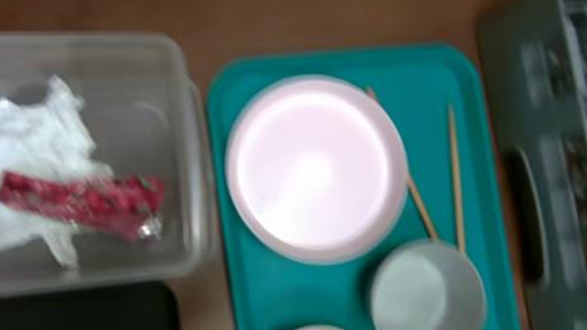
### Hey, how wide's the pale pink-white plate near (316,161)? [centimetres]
About 18.8 centimetres.

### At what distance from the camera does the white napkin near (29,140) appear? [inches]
It's roughly 13.8 inches from the lens.

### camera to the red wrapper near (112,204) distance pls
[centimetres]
Roughly 35.6 centimetres.

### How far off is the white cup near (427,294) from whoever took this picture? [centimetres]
The depth is 43.6 centimetres.

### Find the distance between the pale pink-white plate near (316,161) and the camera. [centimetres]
The pale pink-white plate near (316,161) sits about 42.5 centimetres away.

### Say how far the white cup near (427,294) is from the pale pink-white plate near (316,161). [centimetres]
Looks like 18.6 centimetres.

